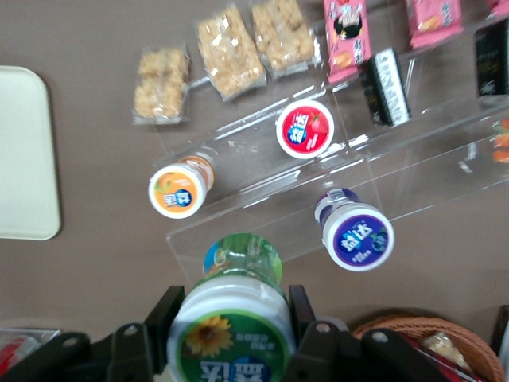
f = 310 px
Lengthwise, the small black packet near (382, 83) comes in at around 0.072 meters.
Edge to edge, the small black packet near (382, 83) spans 0.042 meters.
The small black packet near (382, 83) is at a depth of 0.304 meters.
